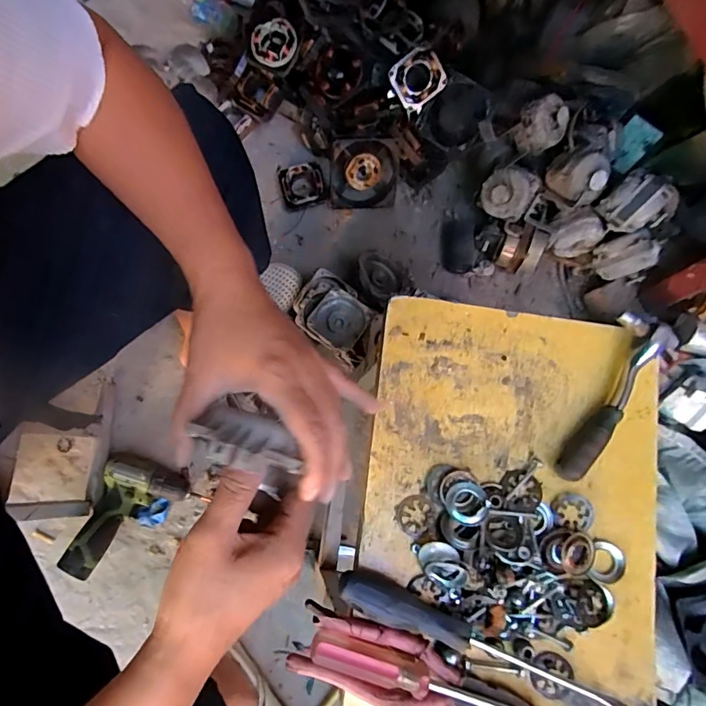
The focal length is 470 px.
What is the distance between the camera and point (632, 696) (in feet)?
1.223

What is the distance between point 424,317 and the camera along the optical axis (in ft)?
1.362

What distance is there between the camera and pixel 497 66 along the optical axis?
3.055 ft

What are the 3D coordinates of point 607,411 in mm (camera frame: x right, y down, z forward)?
(198, 50, 406)

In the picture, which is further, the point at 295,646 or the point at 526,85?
the point at 526,85

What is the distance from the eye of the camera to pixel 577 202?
0.857 metres

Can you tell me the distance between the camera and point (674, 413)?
80.8 cm

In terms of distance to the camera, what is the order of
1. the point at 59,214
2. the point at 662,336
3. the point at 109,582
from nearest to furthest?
the point at 59,214
the point at 662,336
the point at 109,582

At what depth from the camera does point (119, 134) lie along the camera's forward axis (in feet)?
1.033

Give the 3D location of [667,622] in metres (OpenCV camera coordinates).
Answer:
(0.435, 0.386, 0.709)

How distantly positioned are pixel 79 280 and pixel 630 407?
500 mm

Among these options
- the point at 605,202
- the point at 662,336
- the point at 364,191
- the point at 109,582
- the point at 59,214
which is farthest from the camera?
the point at 364,191

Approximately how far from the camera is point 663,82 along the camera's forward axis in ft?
3.079

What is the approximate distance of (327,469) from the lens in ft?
0.919

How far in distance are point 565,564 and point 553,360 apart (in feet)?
0.534

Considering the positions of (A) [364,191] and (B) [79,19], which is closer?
(B) [79,19]

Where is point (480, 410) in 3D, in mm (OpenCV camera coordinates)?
(102, 50, 408)

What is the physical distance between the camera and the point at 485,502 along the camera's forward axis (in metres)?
0.377

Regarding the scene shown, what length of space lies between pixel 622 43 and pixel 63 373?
3.487ft

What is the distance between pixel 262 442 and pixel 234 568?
0.072m

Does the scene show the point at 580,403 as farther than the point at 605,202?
No

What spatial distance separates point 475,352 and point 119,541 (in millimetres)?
662

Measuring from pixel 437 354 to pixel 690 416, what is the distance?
59.8 centimetres
